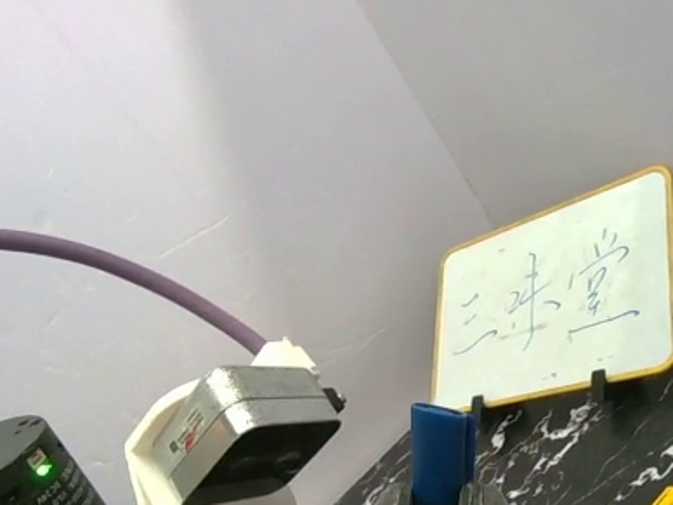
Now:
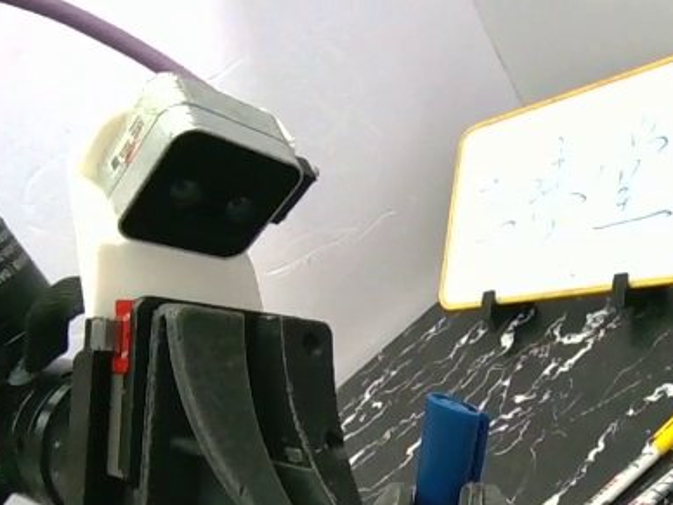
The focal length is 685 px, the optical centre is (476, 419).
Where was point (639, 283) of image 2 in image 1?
[616, 378]
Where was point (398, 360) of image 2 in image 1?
[395, 467]
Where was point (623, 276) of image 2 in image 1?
[601, 372]
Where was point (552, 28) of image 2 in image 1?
[516, 160]
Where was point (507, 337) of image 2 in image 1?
[498, 438]
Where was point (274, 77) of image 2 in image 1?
[269, 219]
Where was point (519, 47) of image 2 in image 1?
[488, 178]
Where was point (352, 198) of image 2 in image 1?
[345, 320]
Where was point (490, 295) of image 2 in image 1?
[478, 400]
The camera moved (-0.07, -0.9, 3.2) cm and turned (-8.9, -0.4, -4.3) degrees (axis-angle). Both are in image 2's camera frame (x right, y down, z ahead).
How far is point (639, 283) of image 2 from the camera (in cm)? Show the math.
Match in image 1: (616, 378)
Lens distortion: small
Without the rotation = (616, 378) rotated by (8.9, 0.4, 4.3) degrees = (631, 280)
Parallax in x = 631 − 639 = -8 px, too small to triangulate
Estimated depth ≈ 57.5 cm
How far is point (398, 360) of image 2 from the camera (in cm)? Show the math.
Match in image 1: (395, 467)
Lens distortion: small
Without the rotation = (395, 467) rotated by (8.9, 0.4, 4.3) degrees = (400, 354)
Parallax in y = 354 − 360 = -6 px, too small to triangulate
Estimated depth ≈ 76.0 cm
